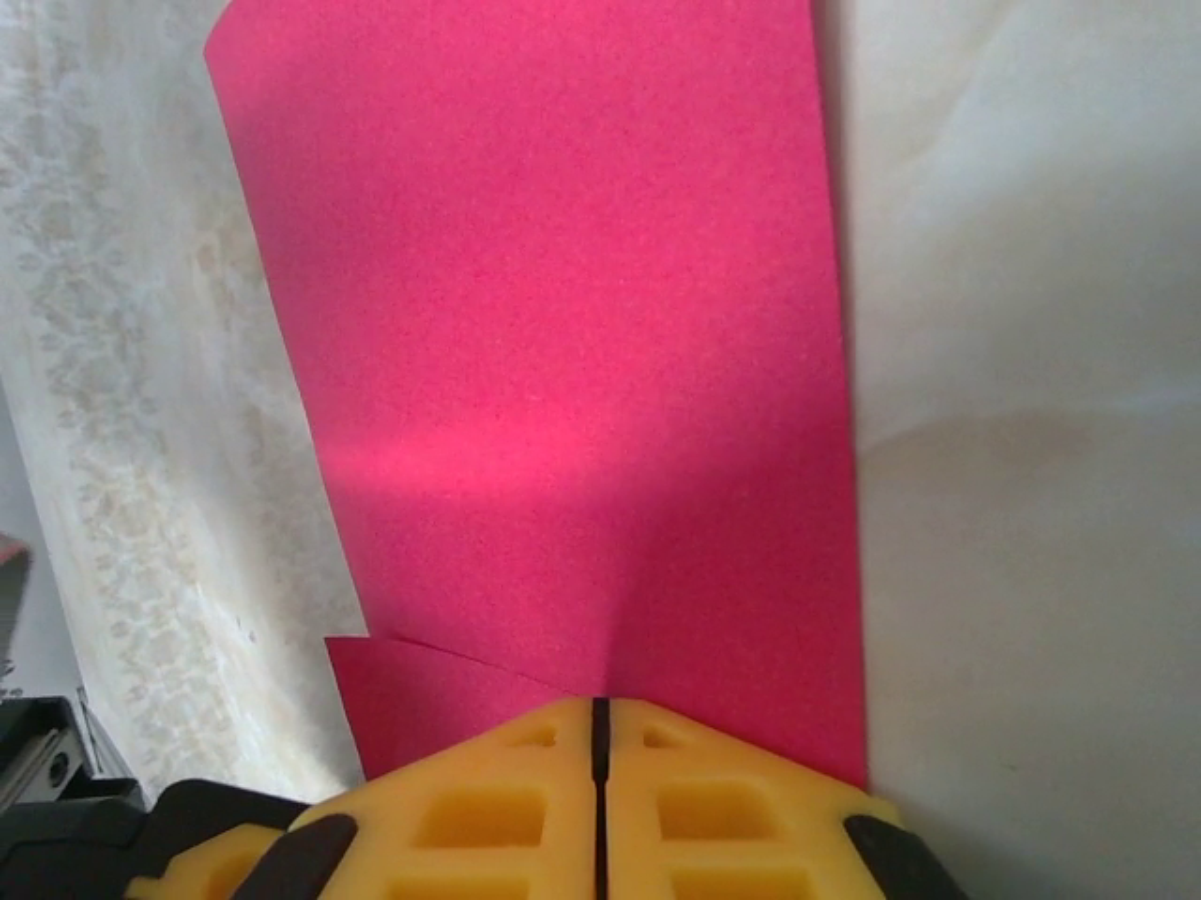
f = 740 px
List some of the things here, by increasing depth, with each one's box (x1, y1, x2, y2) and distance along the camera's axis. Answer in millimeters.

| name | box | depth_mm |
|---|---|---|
| pink paper sheet | [206, 0, 865, 782] | 84 |
| pink paper sheet | [328, 638, 569, 778] | 139 |

